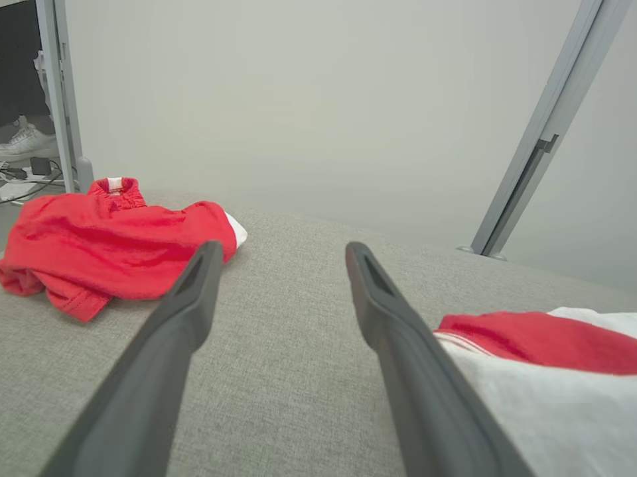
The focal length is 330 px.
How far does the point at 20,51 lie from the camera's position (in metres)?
1.10

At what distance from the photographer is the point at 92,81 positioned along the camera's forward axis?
2.249ft

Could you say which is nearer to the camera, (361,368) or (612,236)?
(361,368)

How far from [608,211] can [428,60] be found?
0.46m

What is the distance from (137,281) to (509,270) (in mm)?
416

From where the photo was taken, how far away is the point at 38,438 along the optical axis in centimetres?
15.8

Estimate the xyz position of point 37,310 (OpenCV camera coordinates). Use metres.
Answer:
(-0.213, 0.055, 0.227)

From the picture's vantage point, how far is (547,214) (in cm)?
67.7

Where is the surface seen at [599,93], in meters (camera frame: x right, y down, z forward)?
(0.484, -0.251, 0.566)

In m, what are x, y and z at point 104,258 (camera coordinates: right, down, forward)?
(-0.173, 0.016, 0.249)

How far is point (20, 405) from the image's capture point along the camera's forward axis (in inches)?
6.66

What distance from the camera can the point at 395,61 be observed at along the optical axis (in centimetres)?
58.9

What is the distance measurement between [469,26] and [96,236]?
639mm

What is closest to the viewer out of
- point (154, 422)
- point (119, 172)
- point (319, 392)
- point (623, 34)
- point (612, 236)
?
point (154, 422)

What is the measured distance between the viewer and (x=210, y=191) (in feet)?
2.53

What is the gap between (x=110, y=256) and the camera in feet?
0.83

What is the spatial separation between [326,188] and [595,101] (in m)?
0.50

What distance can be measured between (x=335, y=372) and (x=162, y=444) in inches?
7.09

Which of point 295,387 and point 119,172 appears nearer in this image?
point 295,387

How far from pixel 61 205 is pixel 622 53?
0.82m

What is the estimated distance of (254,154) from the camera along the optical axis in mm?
711

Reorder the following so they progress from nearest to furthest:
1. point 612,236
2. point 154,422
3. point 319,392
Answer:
point 154,422
point 319,392
point 612,236

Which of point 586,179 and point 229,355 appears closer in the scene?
point 229,355
